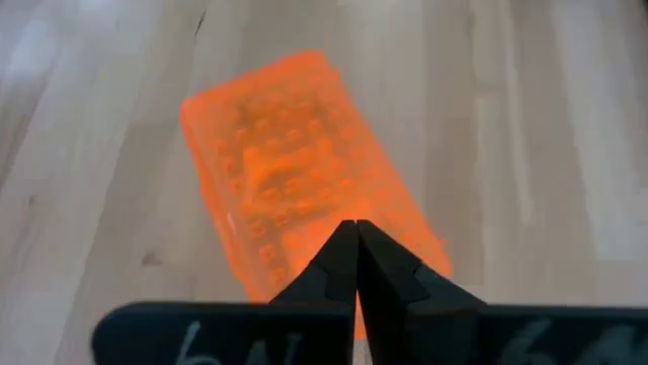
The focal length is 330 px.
Query: Need depth of the spot at pixel (84, 65) from the camera.
Result: 13.4 inches
Query: Need depth of the spot at pixel (467, 34) from the camera.
Result: 14.0 inches
Query: Need depth of the spot at pixel (567, 110) from the camera.
Result: 12.7 inches
